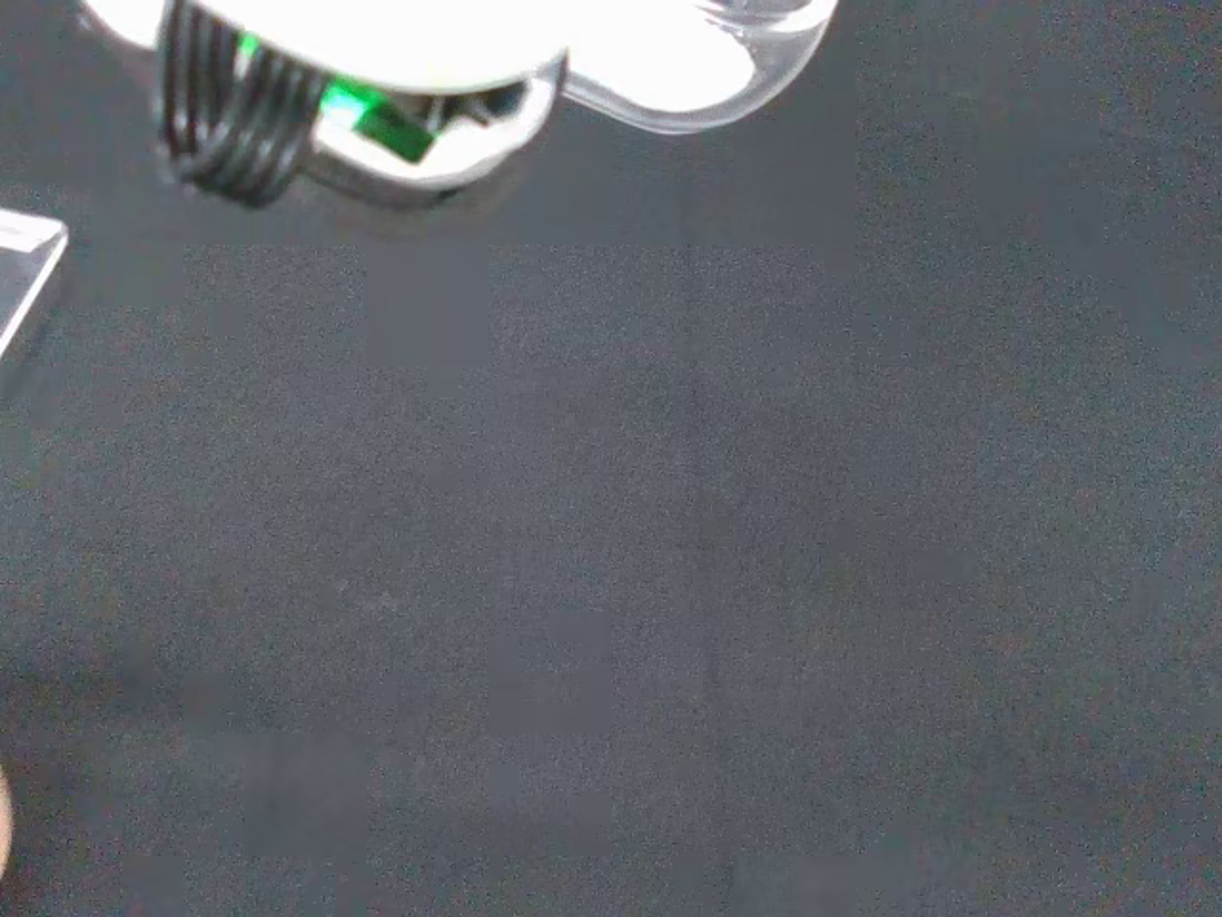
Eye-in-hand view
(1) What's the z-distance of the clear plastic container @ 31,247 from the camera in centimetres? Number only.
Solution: 39.4
